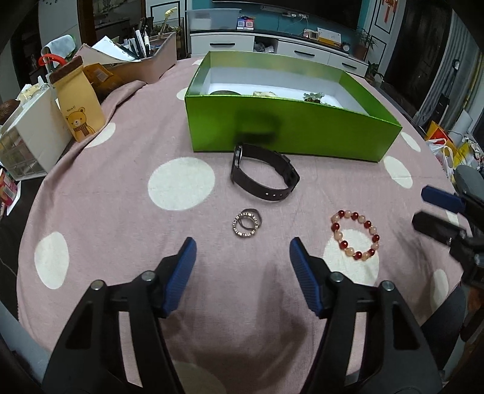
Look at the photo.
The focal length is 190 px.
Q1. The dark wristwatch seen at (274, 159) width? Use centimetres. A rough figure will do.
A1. 7 centimeters

